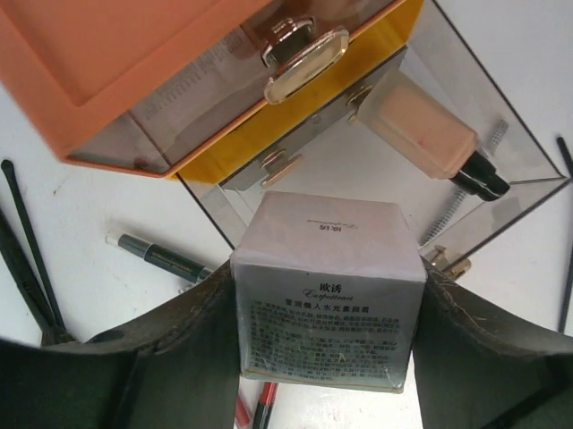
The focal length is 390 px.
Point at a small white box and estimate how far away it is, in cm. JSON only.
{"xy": [329, 274], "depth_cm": 11.1}
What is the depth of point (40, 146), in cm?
33.4
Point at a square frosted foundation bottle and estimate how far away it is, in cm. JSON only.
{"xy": [401, 112], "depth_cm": 22.2}
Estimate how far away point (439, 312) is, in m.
0.094
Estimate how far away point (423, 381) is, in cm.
11.3
